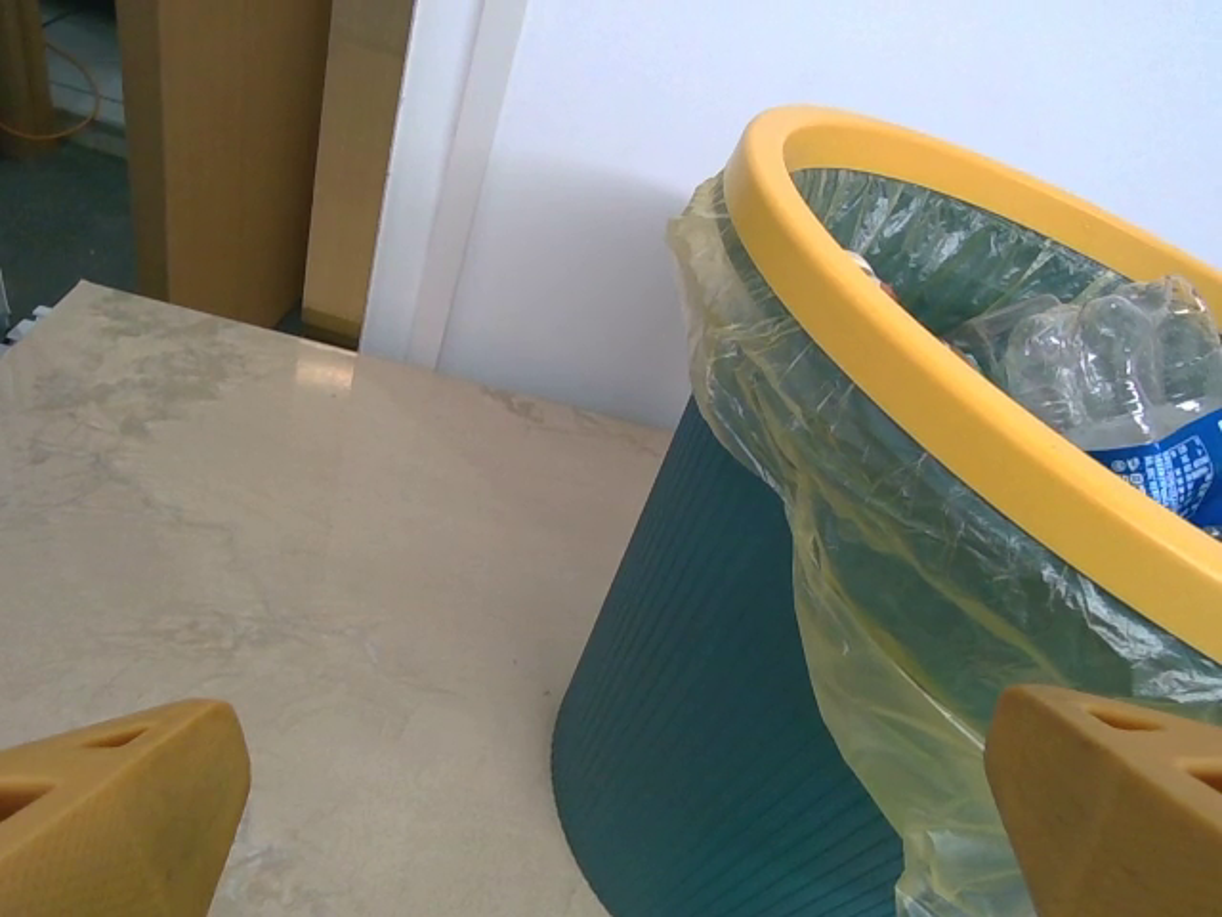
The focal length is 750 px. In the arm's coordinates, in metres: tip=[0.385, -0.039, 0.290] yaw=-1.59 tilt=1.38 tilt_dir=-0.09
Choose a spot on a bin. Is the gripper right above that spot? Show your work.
Bin: pixel (974, 558)
Going straight down, the gripper lands: below the image
Offset right in the image: about 0.068 m
Offset up in the image: about 0.043 m
Image right, in the arm's axes = (cos(yaw), sin(yaw)) = (cos(-1.59), sin(-1.59)) = (-0.019, -1.000)
Image up, in the arm's axes = (-sin(yaw), cos(yaw)) = (1.000, -0.019)
Move = offset right * image right + offset up * image up = 0.068 * (-0.019, -1.000) + 0.043 * (1.000, -0.019) = (0.042, -0.069) m
Goal = tip + move = (0.385, -0.039) + (0.042, -0.069) = (0.427, -0.108) m
Distance to move = sqrt(0.042^2 + (-0.069)^2) = 0.081 m
Lined up (within 0.02 m)? 0.081 >= 0.02, so no
